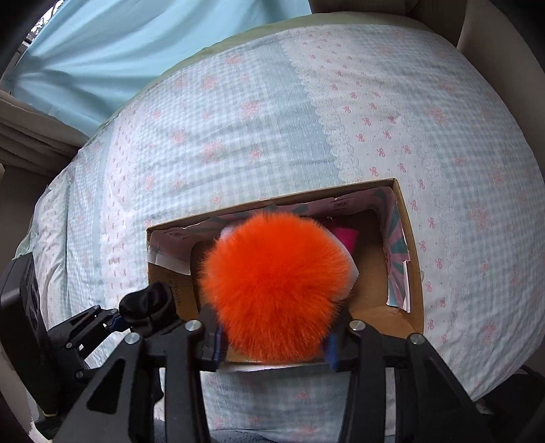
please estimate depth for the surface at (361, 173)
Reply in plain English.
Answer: The surface at (361, 173) appears at a camera distance of 28.0 cm.
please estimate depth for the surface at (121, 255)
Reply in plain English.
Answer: The surface at (121, 255) appears at a camera distance of 39.3 cm.
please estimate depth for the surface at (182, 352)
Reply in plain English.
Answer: The surface at (182, 352) appears at a camera distance of 6.0 cm.
